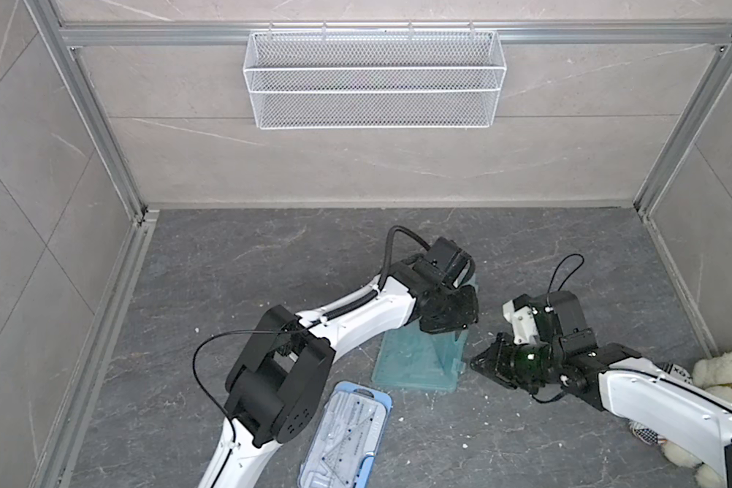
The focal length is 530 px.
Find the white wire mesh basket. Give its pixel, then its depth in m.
(409, 88), 0.901 m
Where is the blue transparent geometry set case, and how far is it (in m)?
(336, 466), 0.843 m
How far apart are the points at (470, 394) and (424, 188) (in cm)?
50.1
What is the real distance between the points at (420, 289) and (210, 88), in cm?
61.5
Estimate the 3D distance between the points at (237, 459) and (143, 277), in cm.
62.9
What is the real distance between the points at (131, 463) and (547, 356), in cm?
67.7
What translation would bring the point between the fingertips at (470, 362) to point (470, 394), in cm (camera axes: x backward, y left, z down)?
-4.7, -0.8, 6.5
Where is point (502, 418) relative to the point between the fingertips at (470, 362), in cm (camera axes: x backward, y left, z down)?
-2.1, -5.8, 9.9
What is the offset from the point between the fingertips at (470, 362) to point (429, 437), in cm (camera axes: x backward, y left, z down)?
0.2, 7.0, 12.4
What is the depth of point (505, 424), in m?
0.903
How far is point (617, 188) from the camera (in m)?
1.250
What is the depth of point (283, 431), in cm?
56.8
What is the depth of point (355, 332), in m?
0.622
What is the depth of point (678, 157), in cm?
113.0
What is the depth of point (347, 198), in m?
1.260
